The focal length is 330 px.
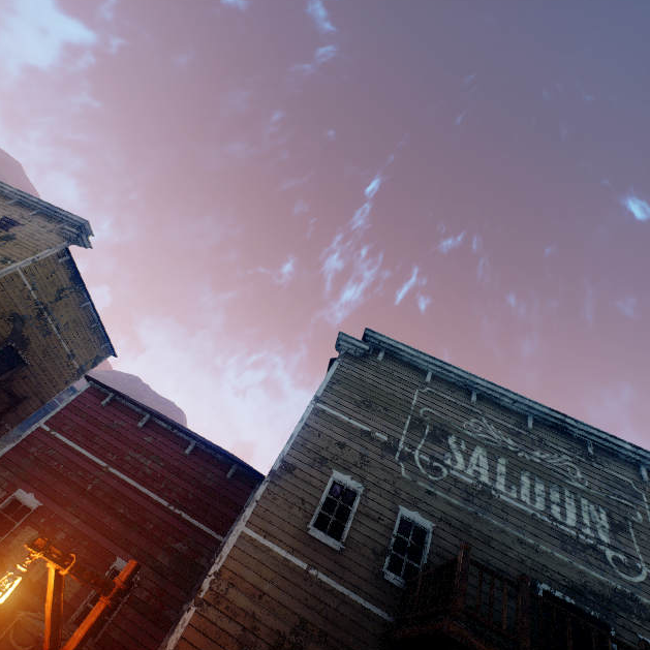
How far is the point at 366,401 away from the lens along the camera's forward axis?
36.6ft

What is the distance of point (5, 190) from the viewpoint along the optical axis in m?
17.9

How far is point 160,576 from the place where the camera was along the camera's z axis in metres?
9.48

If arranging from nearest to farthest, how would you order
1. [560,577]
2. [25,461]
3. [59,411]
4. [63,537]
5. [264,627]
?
[264,627]
[560,577]
[63,537]
[25,461]
[59,411]

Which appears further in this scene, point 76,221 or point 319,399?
point 76,221

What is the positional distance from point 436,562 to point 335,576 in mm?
2569

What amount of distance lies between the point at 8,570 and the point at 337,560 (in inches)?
248

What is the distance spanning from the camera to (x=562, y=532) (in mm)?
9111

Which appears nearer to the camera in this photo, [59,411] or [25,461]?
[25,461]

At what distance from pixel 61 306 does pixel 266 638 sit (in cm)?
1750

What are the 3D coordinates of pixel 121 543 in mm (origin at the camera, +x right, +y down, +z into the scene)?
(-6006, 6481, 9862)

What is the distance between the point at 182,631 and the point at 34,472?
7840mm

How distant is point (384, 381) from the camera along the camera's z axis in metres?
11.9

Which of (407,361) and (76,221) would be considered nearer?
(407,361)

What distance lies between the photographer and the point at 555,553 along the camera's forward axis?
28.6 feet

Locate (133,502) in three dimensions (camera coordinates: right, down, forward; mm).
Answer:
(-6084, 5706, 10634)

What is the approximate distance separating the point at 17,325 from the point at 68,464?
8.46 m

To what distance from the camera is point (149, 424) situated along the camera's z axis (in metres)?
12.5

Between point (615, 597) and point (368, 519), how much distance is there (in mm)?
6381

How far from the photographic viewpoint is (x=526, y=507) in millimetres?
9438

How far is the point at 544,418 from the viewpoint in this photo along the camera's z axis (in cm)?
1157

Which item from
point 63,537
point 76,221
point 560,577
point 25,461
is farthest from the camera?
point 76,221

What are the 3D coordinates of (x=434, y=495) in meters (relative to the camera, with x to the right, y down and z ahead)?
(3.11, 4.84, 9.32)
